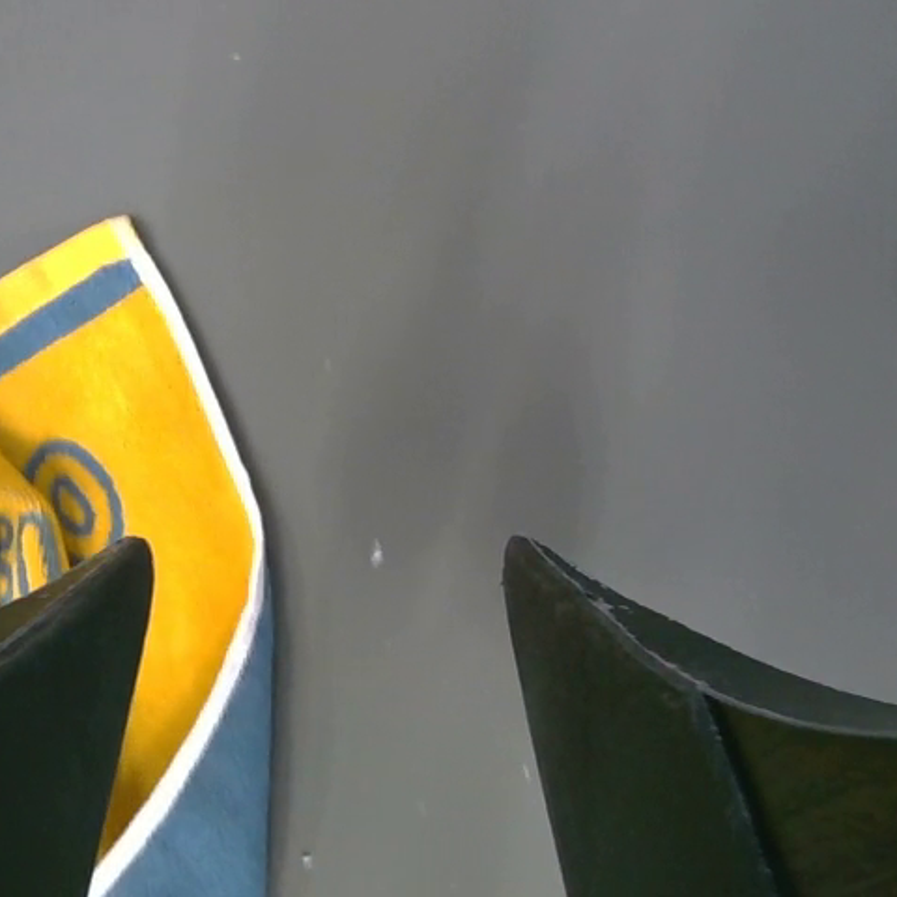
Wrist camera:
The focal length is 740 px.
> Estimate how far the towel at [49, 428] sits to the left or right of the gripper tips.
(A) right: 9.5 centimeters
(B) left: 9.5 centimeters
B
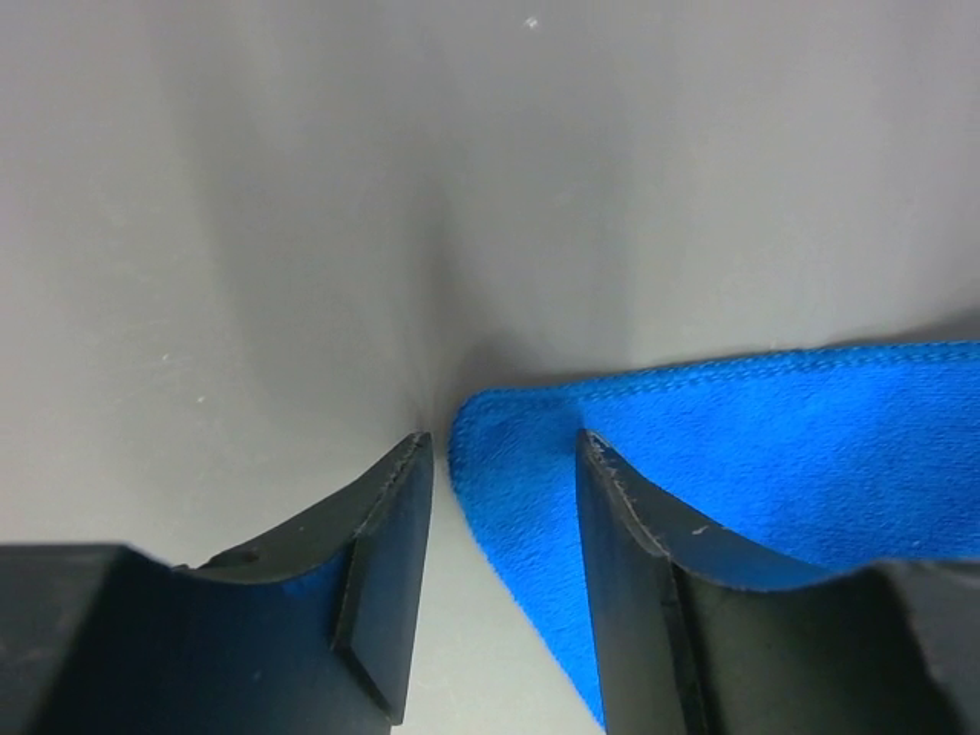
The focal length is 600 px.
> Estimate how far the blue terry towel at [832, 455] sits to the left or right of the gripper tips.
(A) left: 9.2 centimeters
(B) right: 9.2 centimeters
B
